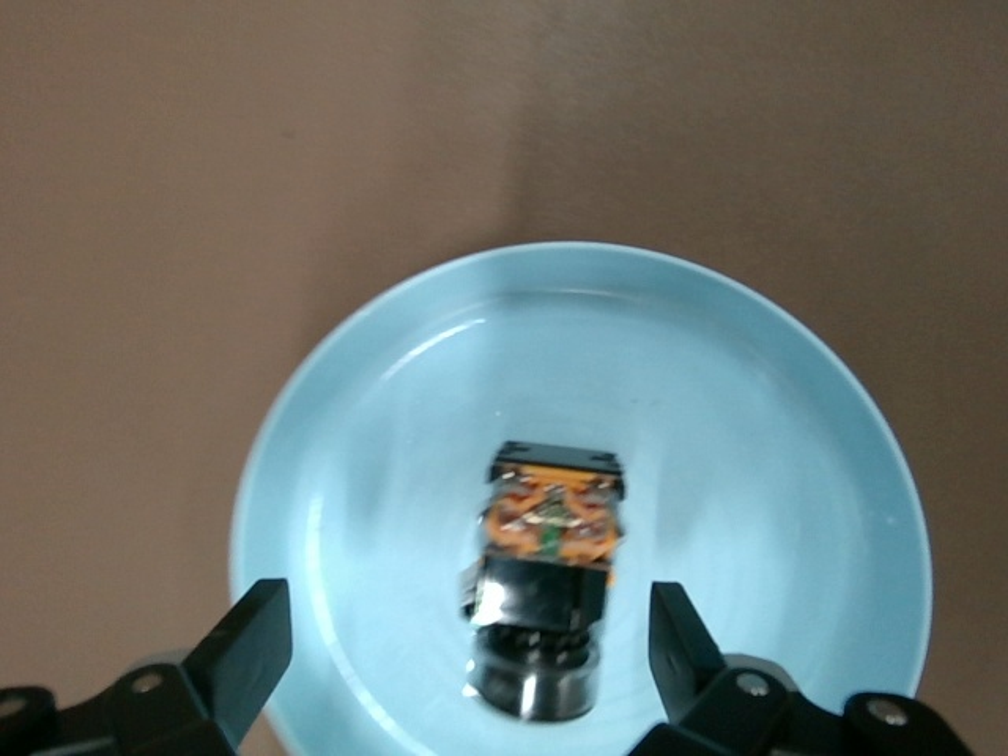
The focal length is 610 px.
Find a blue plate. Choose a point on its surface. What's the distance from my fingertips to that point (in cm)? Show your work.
Where the fingertips would meet: at (470, 615), depth ≈ 16.4 cm
Blue plate: at (772, 496), depth ≈ 16.9 cm
Ahead = object depth − fingertip depth = 16.9 − 16.4 = 0.5 cm
Right of the fingertips ≈ 8.4 cm
Down from the fingertips ≈ -3.1 cm
Straight-line distance = √(ahead² + right² + down²) = √(0.5² + 8.4² + (-3.1)²) = 9.0 cm
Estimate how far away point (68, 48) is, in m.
0.187
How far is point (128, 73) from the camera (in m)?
0.185
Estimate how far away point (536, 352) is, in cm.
17.1
